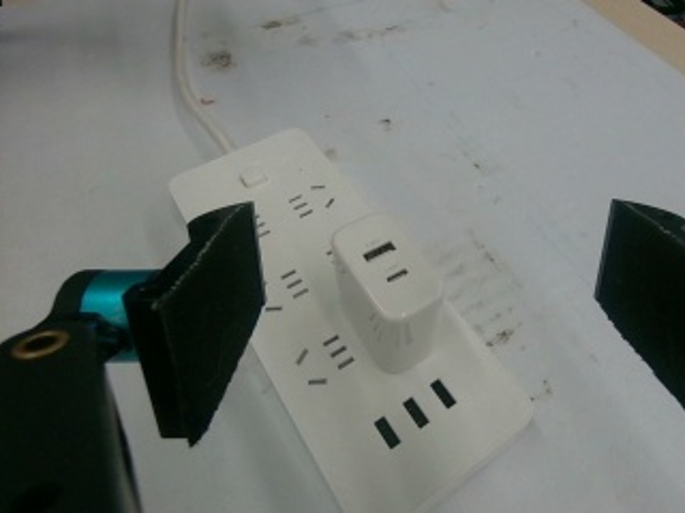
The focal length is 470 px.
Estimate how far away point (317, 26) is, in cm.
41.0
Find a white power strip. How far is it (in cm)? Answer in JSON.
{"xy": [405, 430], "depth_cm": 18.5}
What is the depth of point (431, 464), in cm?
17.8
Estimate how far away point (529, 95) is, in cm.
35.7
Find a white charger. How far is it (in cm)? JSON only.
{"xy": [388, 283], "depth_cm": 16.6}
